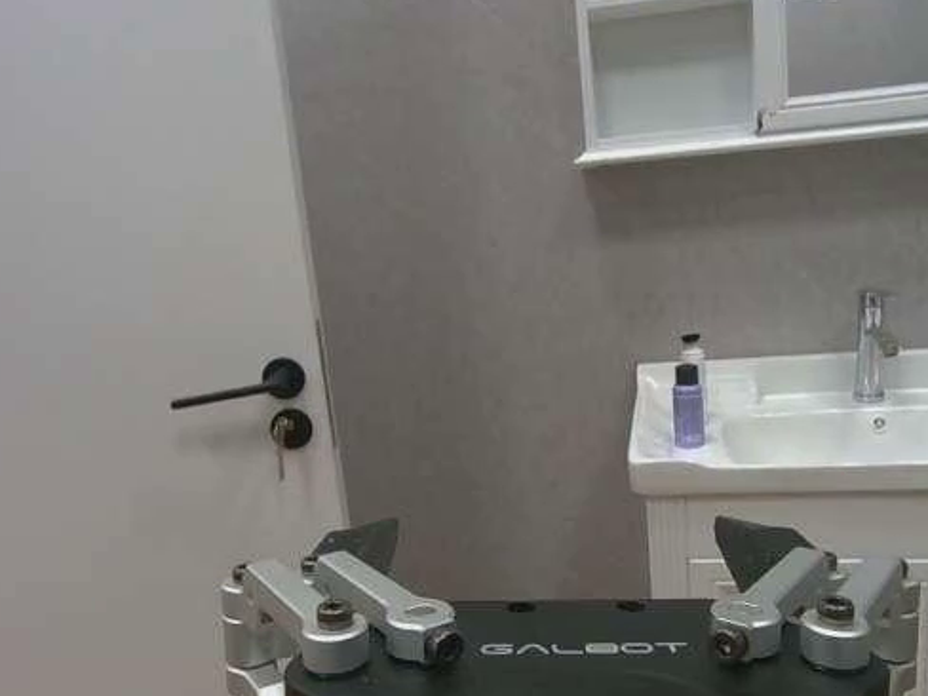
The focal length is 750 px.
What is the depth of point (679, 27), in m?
1.28
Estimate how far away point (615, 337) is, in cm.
142.5
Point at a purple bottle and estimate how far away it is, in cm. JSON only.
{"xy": [689, 392], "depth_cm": 111.2}
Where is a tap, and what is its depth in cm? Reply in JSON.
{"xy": [873, 343], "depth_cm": 125.7}
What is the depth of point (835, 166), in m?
1.29
